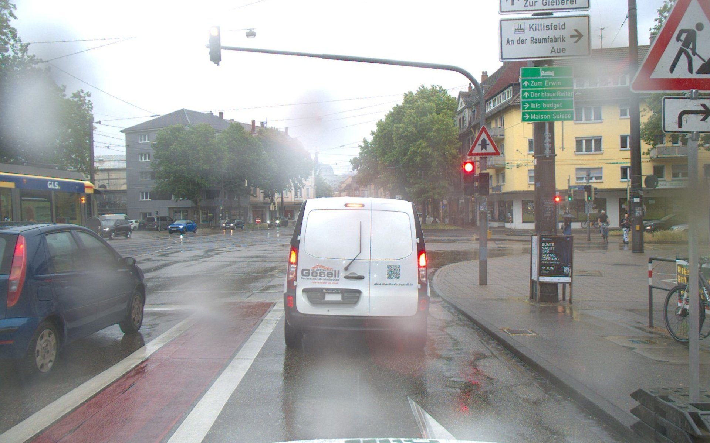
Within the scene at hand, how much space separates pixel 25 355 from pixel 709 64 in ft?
19.2

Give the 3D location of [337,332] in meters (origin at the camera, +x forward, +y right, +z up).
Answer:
(6.77, -0.26, -1.24)

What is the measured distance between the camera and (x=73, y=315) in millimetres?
6192

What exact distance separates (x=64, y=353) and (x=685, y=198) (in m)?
63.2

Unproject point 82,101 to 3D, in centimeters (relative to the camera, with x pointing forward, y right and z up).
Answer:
(7593, -3537, 1411)

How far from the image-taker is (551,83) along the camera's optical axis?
37.7 ft

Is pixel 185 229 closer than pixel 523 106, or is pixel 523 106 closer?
pixel 523 106

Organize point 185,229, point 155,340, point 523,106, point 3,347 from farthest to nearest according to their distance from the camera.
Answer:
point 185,229 → point 523,106 → point 155,340 → point 3,347

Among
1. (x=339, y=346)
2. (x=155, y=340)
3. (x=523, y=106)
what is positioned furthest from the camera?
(x=523, y=106)

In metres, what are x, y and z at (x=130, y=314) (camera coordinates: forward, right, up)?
(7.84, -3.03, -1.21)

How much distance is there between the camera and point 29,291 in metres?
5.51

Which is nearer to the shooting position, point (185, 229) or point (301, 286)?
point (301, 286)

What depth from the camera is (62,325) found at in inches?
235

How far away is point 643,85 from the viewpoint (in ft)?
12.0

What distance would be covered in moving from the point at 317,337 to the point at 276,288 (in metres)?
0.71

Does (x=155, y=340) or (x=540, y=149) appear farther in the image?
(x=540, y=149)

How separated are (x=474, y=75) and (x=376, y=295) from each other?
6.52m

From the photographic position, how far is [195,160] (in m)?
76.1

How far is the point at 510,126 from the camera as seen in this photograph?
1182 cm

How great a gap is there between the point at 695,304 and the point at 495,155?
25.4 feet

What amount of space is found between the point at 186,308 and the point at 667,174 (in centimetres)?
5390

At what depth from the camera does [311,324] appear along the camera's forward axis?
22.3 ft

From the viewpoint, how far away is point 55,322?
18.6ft
